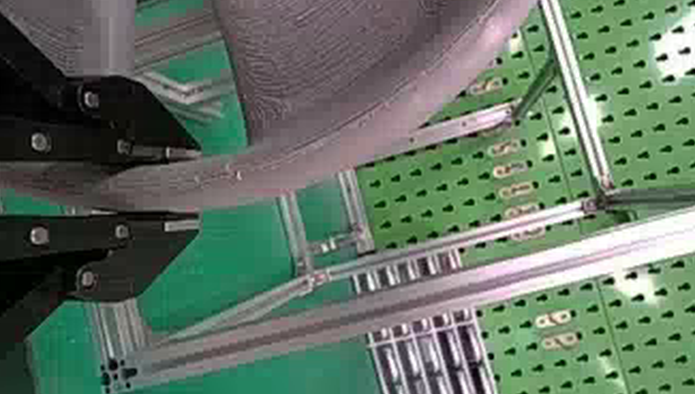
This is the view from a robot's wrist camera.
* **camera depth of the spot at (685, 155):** 38 in
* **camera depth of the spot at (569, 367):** 40 in
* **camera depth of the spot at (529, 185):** 40 in
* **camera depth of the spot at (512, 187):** 41 in
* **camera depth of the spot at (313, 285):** 29 in
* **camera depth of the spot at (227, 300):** 19 in
